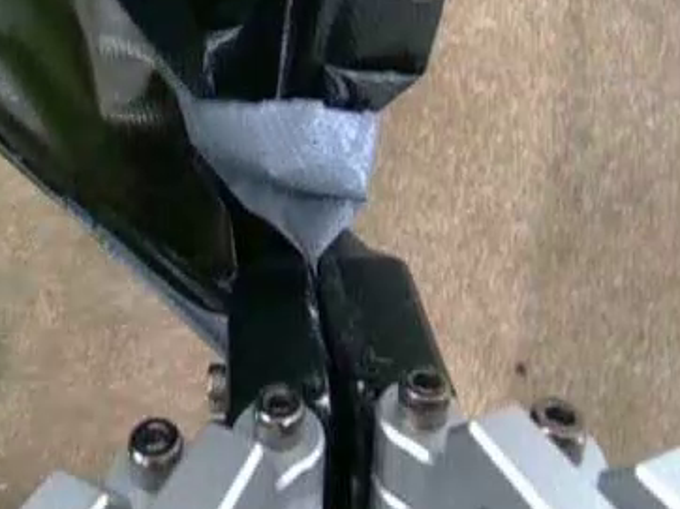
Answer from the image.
How far away from the viewer does the spot at pixel <508, 293> sit? (in cm)

43.5

How far away does the spot at pixel <571, 303> sit from the point where this was shot? (in cm)

44.5

Depth to the spot at pixel <459, 245>, please. (in cm)

43.3

The spot at pixel <551, 248> is how far from the camera? (in cm)

44.9

how far the spot at pixel <658, 350> from the spot at pixel <551, 248>
(in cm)

8.8

Can you tell how far the spot at pixel <658, 350> is from the camera? (in cm)

45.4

